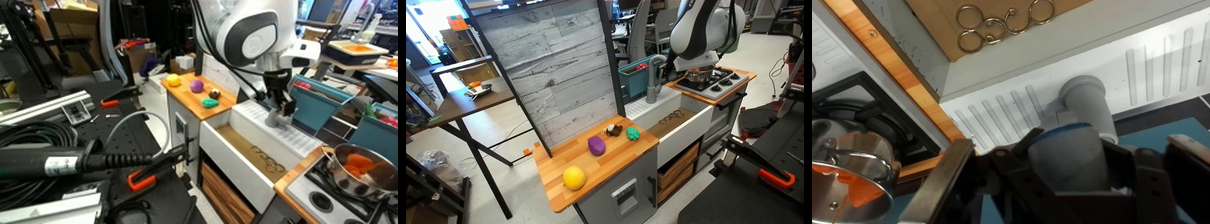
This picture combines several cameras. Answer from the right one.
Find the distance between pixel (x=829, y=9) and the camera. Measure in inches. Around 8.4 in.
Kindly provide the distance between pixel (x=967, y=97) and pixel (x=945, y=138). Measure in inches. My estimate is 2.7 in.
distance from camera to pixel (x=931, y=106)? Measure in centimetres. I'd say 29.5 cm.
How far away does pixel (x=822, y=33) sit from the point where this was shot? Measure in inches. The camera is 8.5 in from pixel (x=822, y=33).
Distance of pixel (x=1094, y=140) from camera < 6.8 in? Yes.
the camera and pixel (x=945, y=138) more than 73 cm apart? No.
